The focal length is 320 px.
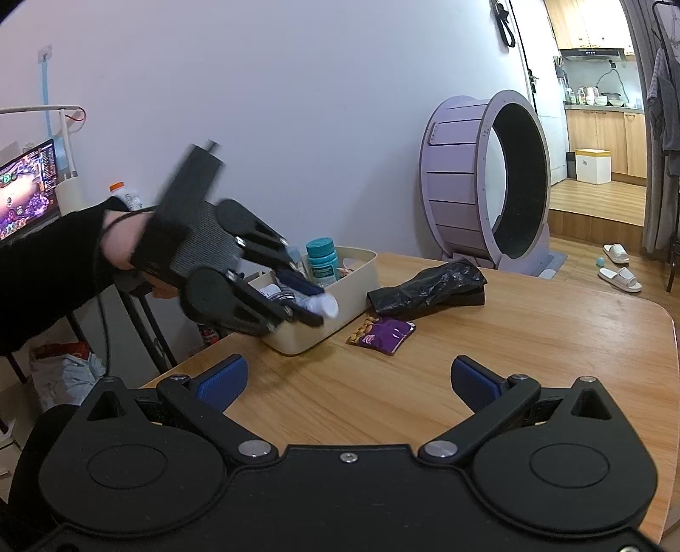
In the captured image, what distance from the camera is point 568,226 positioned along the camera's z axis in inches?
65.21

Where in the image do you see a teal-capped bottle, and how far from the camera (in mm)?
(323, 261), 486 mm

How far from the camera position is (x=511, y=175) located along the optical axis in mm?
1522

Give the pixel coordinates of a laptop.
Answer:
[25, 187]

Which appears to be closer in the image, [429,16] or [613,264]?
[429,16]

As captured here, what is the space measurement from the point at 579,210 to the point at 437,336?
1.943 m

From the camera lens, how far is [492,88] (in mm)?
1501

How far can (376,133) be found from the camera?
1.142m

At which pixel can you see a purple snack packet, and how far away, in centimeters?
(382,333), 37.6 centimeters

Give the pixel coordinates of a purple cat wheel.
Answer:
(488, 178)

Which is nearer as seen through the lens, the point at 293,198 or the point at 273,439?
the point at 273,439

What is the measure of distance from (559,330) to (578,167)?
2886 millimetres

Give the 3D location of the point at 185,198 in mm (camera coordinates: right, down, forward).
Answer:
(-114, -58, 194)

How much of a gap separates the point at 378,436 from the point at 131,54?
1.076m

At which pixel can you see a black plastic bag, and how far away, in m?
(427, 286), 0.399 m

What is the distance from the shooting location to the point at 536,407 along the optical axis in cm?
7.5

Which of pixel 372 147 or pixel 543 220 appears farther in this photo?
pixel 543 220

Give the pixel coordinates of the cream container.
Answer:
(340, 318)

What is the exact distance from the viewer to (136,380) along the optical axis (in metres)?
0.813

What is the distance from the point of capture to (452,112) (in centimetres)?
109.3

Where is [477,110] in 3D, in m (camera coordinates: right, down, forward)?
(0.483, -0.649, 0.998)

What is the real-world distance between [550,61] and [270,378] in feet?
11.039

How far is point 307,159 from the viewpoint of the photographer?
39.93 inches
